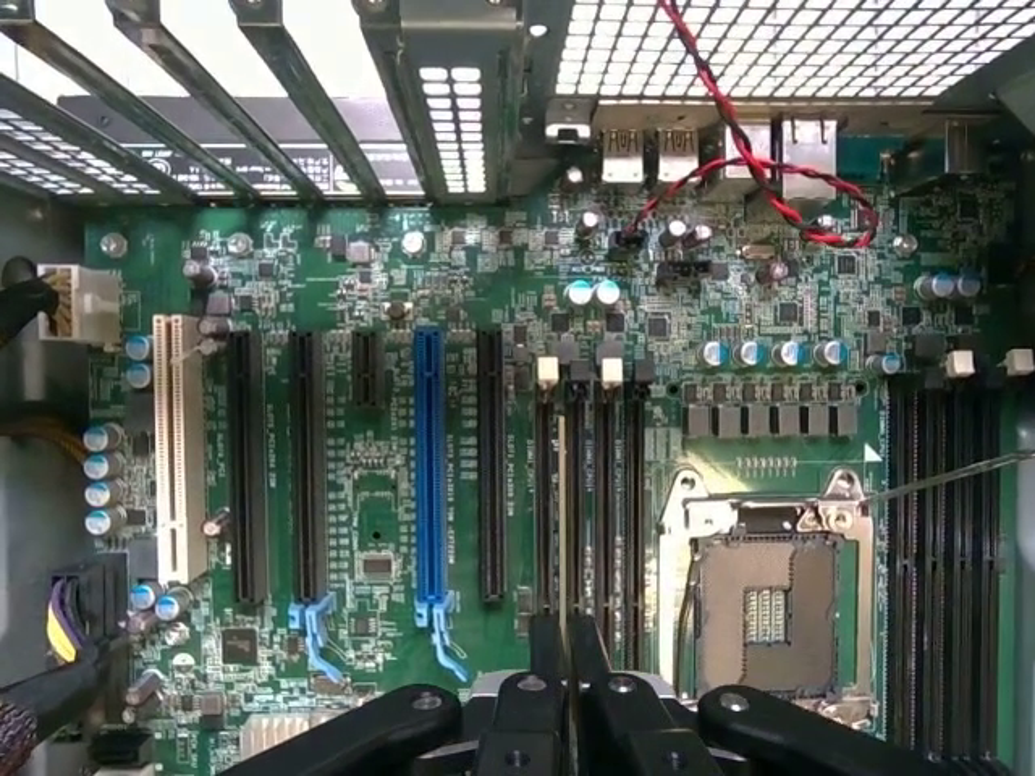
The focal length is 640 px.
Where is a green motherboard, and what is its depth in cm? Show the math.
Location: (325, 324)
Edge pixels: (125, 494), (888, 462)
Span in pixels = √((888 − 125)² + (494 − 462)²) = 764 px
Actual span ≈ 26.4 cm
Distance from the camera = focal length × actual span ÷ span in pixels = 640 × 26.4 ÷ 764 = 22.1 cm
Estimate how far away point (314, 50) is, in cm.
12.0
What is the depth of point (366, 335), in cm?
21.1
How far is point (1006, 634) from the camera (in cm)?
22.4
